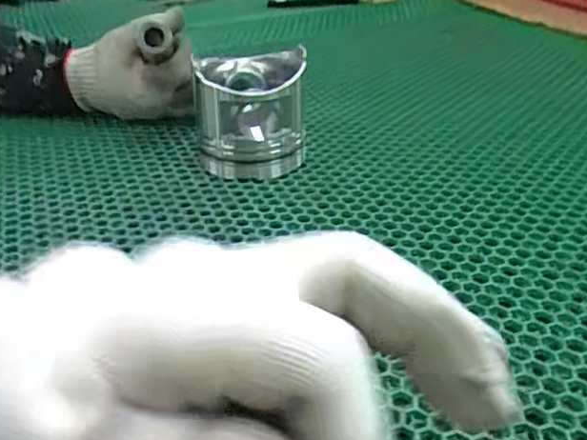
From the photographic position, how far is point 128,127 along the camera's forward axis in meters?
0.561

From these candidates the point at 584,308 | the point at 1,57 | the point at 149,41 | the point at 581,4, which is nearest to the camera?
the point at 584,308

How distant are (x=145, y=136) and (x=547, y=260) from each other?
0.349m

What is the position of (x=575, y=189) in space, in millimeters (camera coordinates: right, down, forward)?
(207, -23, 470)

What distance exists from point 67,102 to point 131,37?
0.110 meters

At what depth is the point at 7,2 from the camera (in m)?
0.930

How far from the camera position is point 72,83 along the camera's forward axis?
54.8 centimetres

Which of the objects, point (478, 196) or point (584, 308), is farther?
point (478, 196)

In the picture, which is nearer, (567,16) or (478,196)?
(478,196)

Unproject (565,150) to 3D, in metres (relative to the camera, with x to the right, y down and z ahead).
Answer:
(0.228, -0.059, 0.534)

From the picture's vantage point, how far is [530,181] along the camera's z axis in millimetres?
481

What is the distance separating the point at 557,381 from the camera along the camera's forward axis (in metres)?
0.315

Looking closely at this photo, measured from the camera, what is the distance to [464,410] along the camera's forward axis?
142 mm

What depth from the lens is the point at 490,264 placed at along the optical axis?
1.297ft

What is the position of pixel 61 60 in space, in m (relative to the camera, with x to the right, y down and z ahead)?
(-0.212, -0.146, 0.541)

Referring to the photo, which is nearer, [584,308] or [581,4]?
[584,308]

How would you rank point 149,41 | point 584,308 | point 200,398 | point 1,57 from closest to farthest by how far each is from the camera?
point 200,398 → point 584,308 → point 149,41 → point 1,57

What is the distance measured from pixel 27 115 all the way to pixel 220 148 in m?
0.230

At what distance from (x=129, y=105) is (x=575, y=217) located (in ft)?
1.228

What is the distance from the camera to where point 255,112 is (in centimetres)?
50.8

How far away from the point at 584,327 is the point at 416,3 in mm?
776

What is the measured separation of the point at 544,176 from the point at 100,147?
14.69 inches

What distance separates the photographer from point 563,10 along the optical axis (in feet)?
3.054
